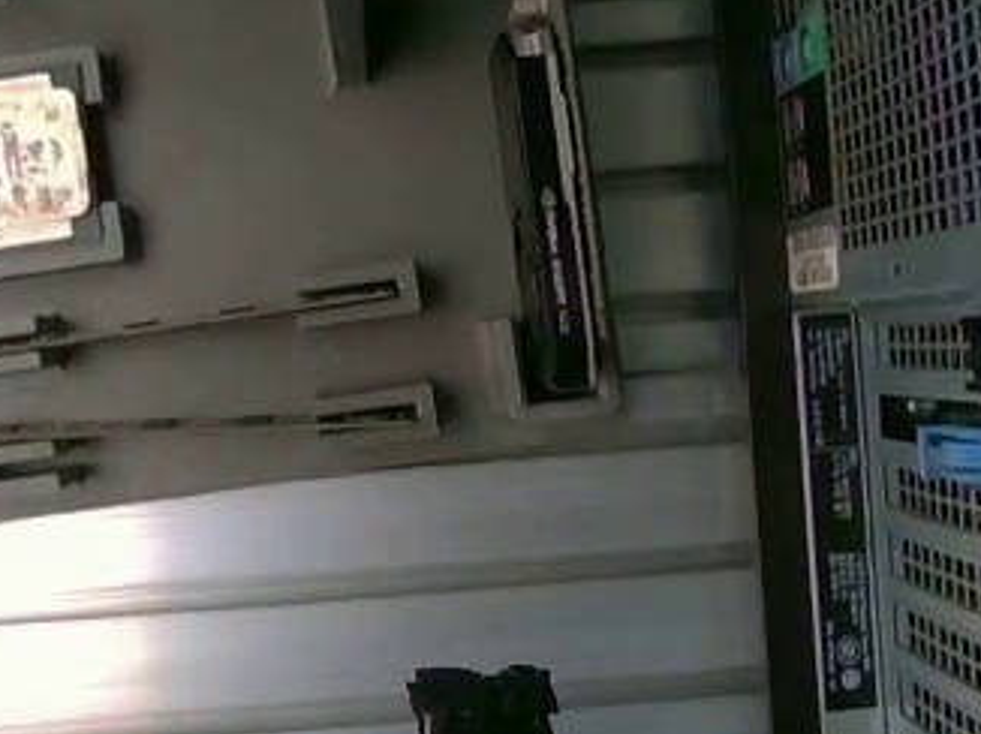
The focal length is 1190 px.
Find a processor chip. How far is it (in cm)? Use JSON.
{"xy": [13, 157], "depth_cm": 34.8}
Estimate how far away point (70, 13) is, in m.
0.361
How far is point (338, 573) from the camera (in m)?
0.368
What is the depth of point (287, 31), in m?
0.362
